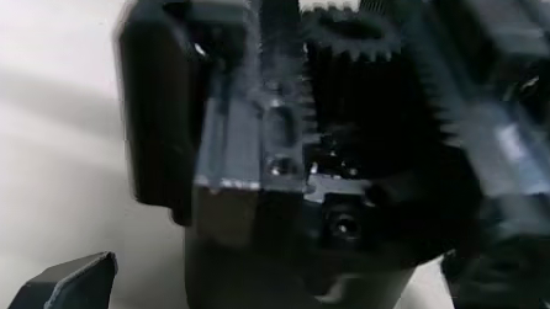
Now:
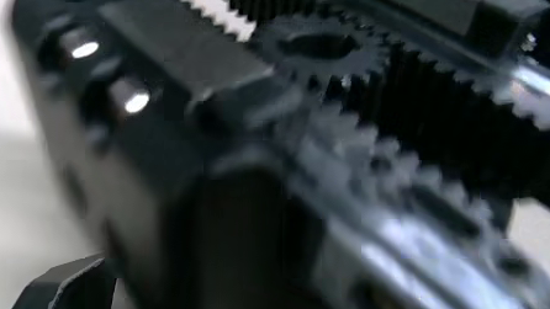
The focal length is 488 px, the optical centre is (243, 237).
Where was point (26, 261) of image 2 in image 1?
[81, 168]
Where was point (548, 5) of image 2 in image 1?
on the gripper
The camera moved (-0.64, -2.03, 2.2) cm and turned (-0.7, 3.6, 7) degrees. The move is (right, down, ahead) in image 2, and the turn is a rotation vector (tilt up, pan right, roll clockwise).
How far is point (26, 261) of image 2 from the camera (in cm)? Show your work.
Match in image 1: (81, 168)
Lens distortion: small
Without the rotation = (81, 168) rotated by (0.7, -3.6, -7) degrees = (38, 183)
Disparity in y = 183 - 261 = -78 px
Pixels from centre = 183 - 237 = -54 px
Depth = (focal length · move down - pixels from centre · move ahead) / disparity = (488 · (-2.03) - (-54) · 2.2) / (-78) = (-990.64 - (-118.8)) / (-78) = -871.84 / (-78) = 11.2 cm
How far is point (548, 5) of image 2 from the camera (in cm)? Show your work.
Match in image 1: it moves with the camera, so can't triangulate
Depth by eye ≈ 6.1 cm
